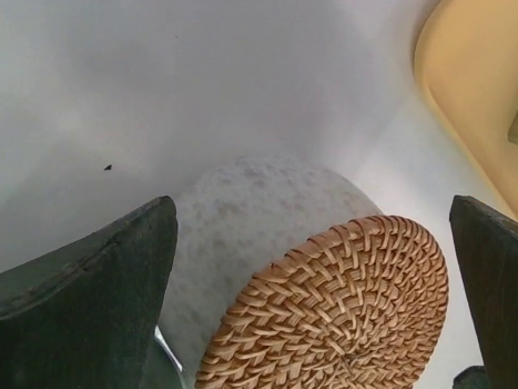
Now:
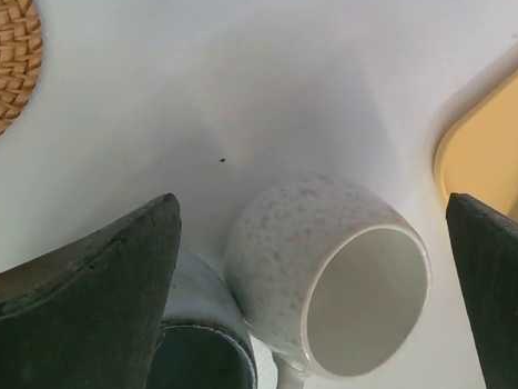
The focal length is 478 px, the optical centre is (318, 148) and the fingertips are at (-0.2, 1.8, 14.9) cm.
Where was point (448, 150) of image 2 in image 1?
[432, 41]
